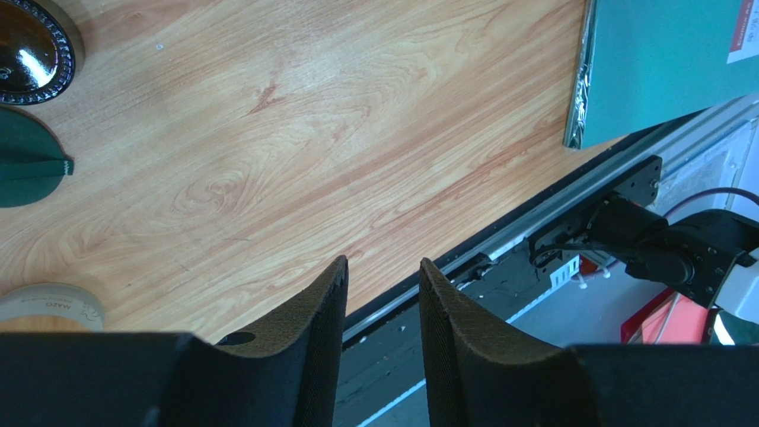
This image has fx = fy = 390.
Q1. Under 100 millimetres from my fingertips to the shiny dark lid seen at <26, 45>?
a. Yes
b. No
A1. b

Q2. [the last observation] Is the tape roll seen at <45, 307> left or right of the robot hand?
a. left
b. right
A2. a

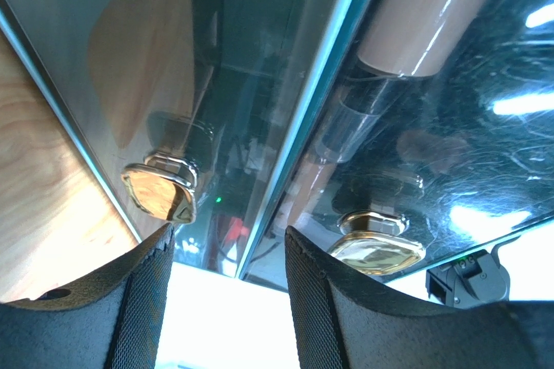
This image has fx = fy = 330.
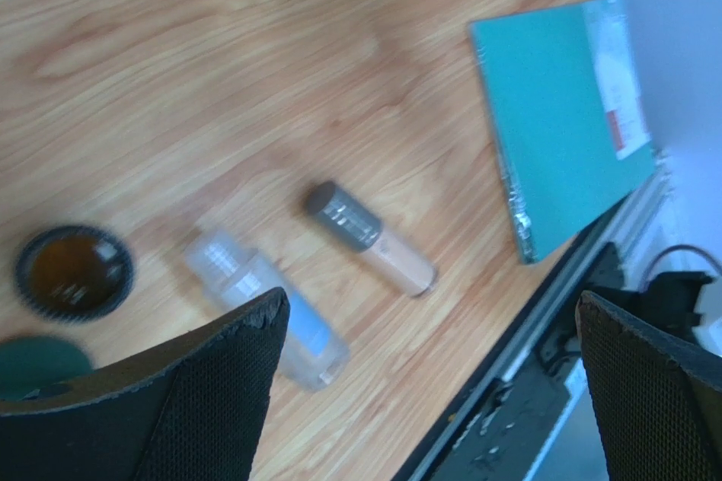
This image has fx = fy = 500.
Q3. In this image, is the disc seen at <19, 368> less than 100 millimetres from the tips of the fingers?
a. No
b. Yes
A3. a

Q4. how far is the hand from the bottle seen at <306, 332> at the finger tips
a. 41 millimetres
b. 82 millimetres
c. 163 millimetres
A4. c

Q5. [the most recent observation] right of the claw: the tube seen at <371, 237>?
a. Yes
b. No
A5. b

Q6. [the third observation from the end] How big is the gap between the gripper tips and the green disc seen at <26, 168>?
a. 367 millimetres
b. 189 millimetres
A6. b

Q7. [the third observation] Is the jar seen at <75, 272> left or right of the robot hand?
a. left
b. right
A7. a

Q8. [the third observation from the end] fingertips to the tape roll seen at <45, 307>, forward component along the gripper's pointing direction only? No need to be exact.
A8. 15 millimetres

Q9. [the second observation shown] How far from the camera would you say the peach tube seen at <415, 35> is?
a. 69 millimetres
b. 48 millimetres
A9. a

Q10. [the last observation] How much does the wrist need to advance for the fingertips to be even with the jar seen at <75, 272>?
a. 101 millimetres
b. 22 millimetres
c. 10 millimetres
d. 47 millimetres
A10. d

